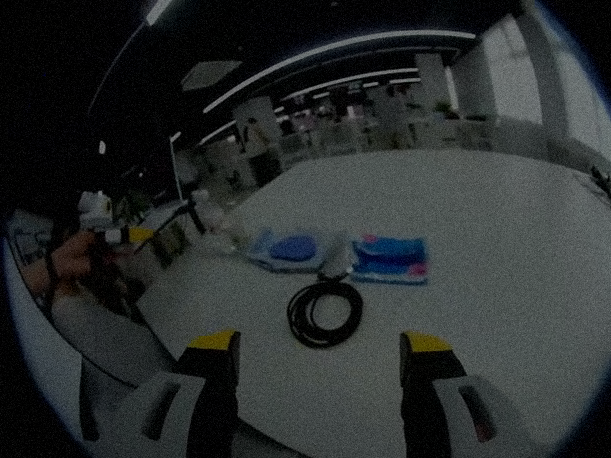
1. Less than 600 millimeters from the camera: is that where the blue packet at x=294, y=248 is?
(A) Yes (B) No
A
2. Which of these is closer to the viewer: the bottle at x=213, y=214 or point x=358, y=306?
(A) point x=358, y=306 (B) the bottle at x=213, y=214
A
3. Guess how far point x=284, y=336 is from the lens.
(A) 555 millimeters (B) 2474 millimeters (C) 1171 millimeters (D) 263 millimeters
D
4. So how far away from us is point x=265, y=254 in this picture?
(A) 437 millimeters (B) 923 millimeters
A
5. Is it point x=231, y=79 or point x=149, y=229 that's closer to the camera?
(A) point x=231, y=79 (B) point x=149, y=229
B
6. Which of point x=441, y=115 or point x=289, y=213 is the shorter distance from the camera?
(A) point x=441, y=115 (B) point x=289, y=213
B
